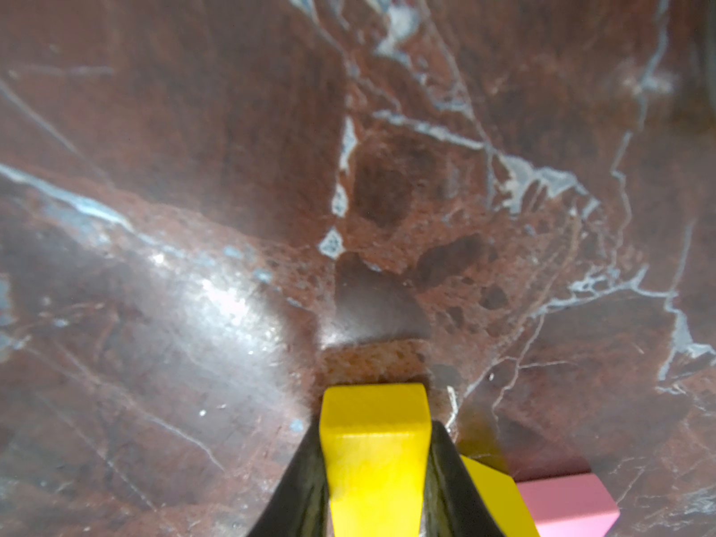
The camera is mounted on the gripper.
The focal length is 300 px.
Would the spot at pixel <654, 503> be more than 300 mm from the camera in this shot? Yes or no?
no
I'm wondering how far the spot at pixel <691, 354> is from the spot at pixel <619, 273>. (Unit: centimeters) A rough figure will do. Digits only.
5
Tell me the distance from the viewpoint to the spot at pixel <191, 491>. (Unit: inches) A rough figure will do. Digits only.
4
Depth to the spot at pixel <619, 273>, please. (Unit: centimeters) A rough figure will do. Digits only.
8
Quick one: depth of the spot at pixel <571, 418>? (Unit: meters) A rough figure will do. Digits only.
0.11
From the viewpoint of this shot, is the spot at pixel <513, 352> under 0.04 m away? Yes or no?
no
